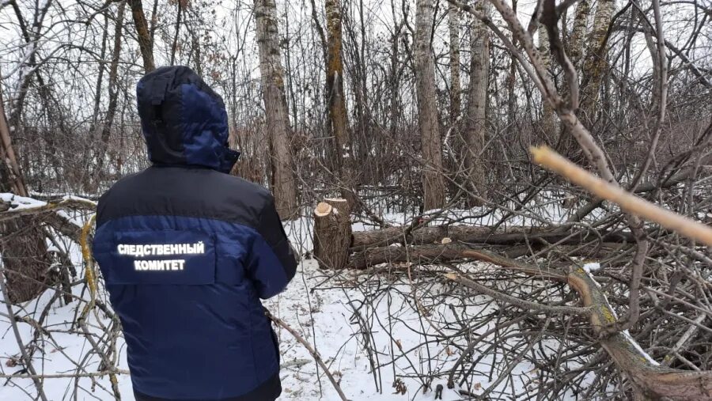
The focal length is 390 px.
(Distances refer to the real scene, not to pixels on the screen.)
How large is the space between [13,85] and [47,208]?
2.41 metres

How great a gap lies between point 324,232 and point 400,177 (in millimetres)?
2319

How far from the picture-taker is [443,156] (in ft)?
20.4

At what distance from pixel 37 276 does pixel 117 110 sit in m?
5.99

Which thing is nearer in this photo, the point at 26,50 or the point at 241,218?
the point at 241,218

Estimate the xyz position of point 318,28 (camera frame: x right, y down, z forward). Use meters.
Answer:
(-0.76, -3.49, 7.87)

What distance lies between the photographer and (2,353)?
9.93ft

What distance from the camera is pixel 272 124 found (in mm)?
4828

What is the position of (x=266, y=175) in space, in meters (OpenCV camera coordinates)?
(-1.15, -0.31, 4.95)

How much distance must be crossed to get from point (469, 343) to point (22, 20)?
21.3 ft

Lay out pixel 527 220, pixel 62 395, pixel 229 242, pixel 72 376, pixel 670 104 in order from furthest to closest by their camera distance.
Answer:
pixel 527 220
pixel 670 104
pixel 62 395
pixel 72 376
pixel 229 242

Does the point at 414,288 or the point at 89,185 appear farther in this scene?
the point at 89,185

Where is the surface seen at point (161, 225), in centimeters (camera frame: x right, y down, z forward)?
(-67, 9, 134)

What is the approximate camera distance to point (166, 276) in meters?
1.34

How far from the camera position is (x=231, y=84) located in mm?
6477

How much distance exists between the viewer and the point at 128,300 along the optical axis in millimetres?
1392

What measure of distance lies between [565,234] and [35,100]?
22.1ft

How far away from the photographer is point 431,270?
3490 millimetres

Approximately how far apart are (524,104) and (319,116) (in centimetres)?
413

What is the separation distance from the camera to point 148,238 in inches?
52.3

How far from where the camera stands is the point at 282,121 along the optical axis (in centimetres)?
497

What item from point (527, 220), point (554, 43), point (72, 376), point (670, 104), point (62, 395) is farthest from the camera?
point (527, 220)

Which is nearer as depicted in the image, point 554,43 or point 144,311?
point 554,43
